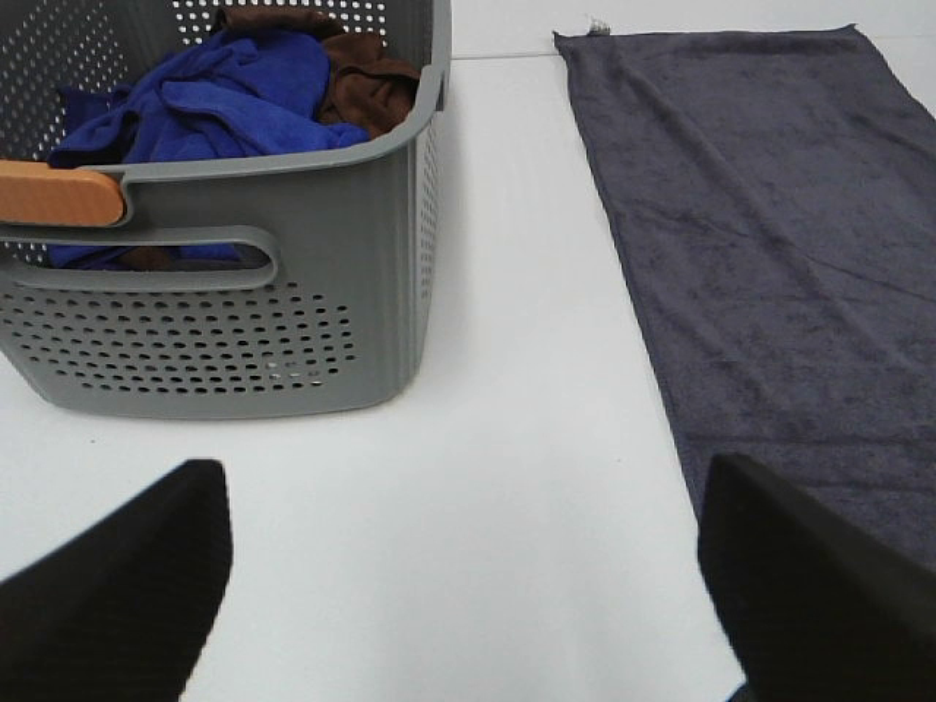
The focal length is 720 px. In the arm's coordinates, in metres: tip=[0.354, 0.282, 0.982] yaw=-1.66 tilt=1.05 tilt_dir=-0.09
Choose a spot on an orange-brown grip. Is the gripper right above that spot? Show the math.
Orange-brown grip: at (57, 195)
Spot straight below the gripper: below the image
Offset right in the image: about -0.153 m
Offset up in the image: about 0.159 m
Image right, in the arm's axes = (cos(yaw), sin(yaw)) = (cos(-1.66), sin(-1.66)) = (-0.089, -0.996)
Image up, in the arm's axes = (-sin(yaw), cos(yaw)) = (0.996, -0.089)
Move = offset right * image right + offset up * image up = -0.153 * (-0.089, -0.996) + 0.159 * (0.996, -0.089) = (0.172, 0.138) m
Target = tip + move = (0.354, 0.282) + (0.172, 0.138) = (0.526, 0.420) m
Length of the move = sqrt(0.172^2 + 0.138^2) = 0.221 m
Lined up (within 0.02 m)? 0.221 >= 0.02, so no
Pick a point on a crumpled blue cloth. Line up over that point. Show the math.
Crumpled blue cloth: at (221, 97)
Spot straight below the gripper: below the image
Offset right in the image: about -0.156 m
Offset up in the image: about 0.364 m
Image right, in the arm's axes = (cos(yaw), sin(yaw)) = (cos(-1.66), sin(-1.66)) = (-0.089, -0.996)
Image up, in the arm's axes = (-sin(yaw), cos(yaw)) = (0.996, -0.089)
Move = offset right * image right + offset up * image up = -0.156 * (-0.089, -0.996) + 0.364 * (0.996, -0.089) = (0.376, 0.123) m
Target = tip + move = (0.354, 0.282) + (0.376, 0.123) = (0.730, 0.405) m
Length of the move = sqrt(0.376^2 + 0.123^2) = 0.396 m
Lined up before the move (within 0.02 m)? 0.396 >= 0.02, so no
